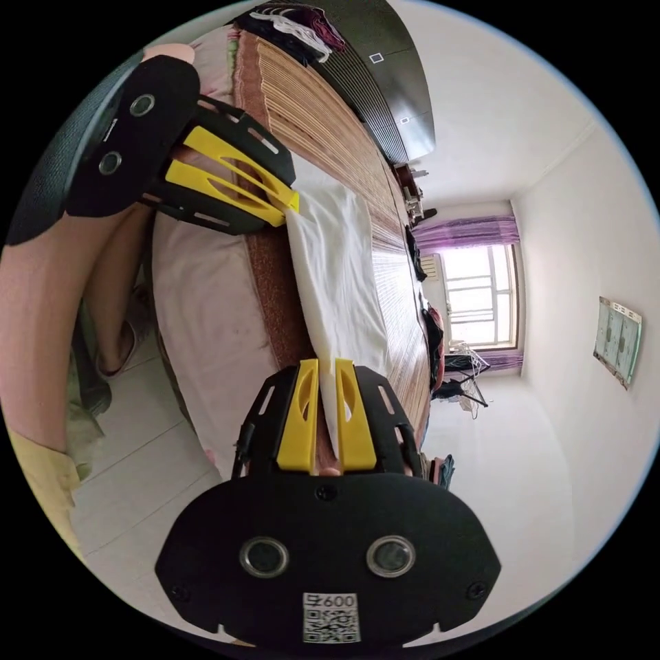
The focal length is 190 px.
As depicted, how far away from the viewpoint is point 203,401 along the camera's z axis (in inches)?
9.22

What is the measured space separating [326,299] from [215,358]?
6.87 inches

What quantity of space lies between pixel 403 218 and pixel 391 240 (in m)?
0.77

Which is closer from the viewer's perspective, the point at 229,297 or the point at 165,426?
the point at 229,297

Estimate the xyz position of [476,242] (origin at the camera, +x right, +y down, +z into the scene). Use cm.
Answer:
(323.2, -218.0, 328.6)

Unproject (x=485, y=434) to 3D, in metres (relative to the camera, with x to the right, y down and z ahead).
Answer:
(2.665, 1.635, 2.491)

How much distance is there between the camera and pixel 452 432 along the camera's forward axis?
111.23 inches

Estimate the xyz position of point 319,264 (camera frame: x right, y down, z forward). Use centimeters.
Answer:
(-1.7, -10.9, 26.8)

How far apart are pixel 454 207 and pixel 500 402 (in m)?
4.38

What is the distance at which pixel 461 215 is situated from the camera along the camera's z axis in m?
3.28

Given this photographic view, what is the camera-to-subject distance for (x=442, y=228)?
356.2 centimetres

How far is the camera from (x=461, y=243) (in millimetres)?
3471

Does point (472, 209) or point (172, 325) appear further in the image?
point (472, 209)

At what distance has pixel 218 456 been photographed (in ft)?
0.85

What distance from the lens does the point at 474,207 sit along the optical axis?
3.06m

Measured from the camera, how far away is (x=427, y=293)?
435.8 centimetres

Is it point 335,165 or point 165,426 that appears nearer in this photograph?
point 335,165

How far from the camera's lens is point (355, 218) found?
39.6 centimetres

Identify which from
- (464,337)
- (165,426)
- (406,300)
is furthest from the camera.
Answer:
(464,337)

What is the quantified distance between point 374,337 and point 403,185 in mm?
2801

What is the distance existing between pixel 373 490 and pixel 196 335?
0.25m

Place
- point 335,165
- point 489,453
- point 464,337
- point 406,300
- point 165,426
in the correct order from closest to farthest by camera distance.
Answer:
point 335,165
point 165,426
point 406,300
point 489,453
point 464,337

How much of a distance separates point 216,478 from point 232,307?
107.8 centimetres
